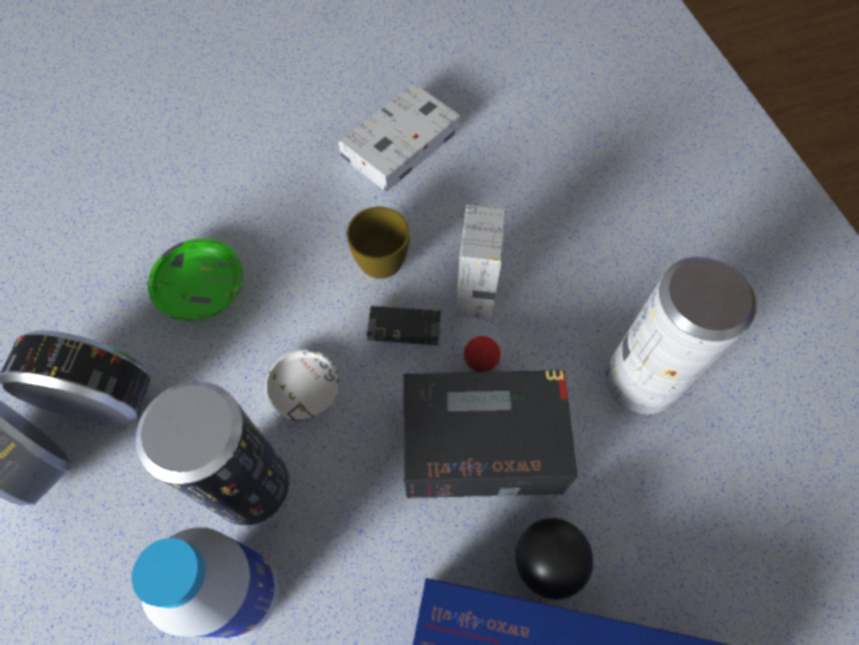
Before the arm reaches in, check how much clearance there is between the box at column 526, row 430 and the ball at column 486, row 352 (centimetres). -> 1.6
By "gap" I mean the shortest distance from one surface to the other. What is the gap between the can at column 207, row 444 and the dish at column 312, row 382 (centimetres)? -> 2.4
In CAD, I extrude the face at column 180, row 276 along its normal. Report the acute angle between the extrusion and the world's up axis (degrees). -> 0
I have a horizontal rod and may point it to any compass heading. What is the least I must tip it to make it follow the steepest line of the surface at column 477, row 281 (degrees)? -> 90
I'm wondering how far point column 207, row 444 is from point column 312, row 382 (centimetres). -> 15.8
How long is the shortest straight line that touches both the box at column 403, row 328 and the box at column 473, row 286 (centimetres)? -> 1.1
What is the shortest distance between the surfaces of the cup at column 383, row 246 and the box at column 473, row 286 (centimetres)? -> 4.1
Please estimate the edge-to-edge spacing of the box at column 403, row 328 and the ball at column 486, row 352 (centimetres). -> 2.1
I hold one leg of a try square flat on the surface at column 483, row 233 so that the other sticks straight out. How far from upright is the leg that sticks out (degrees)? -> 0
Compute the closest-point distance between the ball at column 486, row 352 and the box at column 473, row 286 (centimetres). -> 2.1
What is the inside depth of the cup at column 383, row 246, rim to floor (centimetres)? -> 3.1
